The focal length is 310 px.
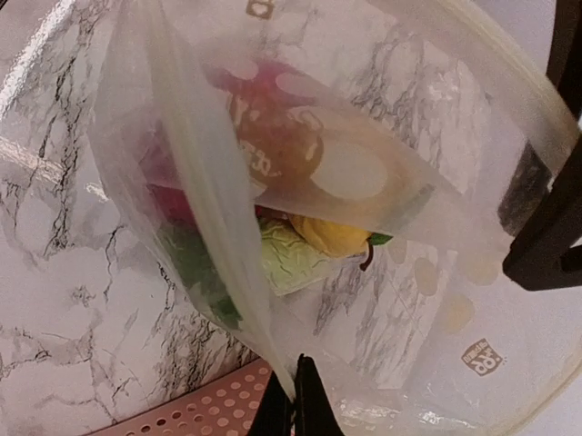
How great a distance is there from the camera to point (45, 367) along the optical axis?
0.546 ft

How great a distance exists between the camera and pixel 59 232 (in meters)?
0.17

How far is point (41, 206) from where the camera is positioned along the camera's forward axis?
159 millimetres

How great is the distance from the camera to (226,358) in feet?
0.86

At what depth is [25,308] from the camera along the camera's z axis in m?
0.16

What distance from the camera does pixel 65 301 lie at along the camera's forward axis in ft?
0.57

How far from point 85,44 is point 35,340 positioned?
0.21m

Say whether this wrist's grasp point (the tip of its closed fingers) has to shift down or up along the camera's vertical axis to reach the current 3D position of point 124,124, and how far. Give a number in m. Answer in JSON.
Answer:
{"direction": "up", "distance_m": 0.109}

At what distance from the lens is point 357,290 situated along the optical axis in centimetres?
32.7

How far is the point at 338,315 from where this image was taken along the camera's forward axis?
1.030 feet

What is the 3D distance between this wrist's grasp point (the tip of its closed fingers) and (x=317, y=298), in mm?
214

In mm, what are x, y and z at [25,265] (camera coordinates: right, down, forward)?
(-170, 33, 155)

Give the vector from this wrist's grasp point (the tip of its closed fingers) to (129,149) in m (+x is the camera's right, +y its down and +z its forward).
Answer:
(-0.098, -0.093, 0.084)

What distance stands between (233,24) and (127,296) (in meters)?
0.21

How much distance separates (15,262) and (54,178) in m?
0.06

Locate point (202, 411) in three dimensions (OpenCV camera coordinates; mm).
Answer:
(-67, 161, 217)

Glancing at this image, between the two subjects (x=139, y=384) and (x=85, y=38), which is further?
(x=139, y=384)

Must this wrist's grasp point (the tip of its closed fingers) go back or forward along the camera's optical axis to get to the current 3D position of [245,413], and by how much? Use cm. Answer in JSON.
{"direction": "forward", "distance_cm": 11.9}

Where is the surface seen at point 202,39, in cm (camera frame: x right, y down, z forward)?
(-5.6, -12.1, 18.8)

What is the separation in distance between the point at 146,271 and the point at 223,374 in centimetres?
12.7

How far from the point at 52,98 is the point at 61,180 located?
0.05 metres

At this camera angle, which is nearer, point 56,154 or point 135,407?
point 56,154

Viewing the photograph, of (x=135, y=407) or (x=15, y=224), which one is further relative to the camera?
(x=135, y=407)

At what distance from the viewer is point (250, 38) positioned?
20.7 centimetres

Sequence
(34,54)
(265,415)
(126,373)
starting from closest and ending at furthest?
1. (265,415)
2. (34,54)
3. (126,373)

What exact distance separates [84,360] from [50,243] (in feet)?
0.30

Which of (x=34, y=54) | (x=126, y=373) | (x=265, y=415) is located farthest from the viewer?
(x=126, y=373)
